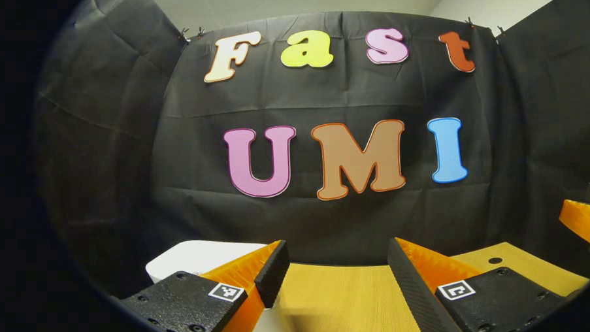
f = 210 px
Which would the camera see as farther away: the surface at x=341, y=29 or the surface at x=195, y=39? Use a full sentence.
For the surface at x=341, y=29 versus the surface at x=195, y=39, the deeper object is the surface at x=195, y=39.
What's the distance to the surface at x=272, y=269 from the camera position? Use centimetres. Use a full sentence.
The distance from the camera to the surface at x=272, y=269 is 10.8 centimetres.
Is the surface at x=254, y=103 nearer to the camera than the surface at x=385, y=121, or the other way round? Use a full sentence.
In the depth comparison of the surface at x=385, y=121 and the surface at x=254, y=103, the closer one is the surface at x=385, y=121.
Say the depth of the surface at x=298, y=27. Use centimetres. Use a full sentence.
The surface at x=298, y=27 is at a depth of 76.3 centimetres.
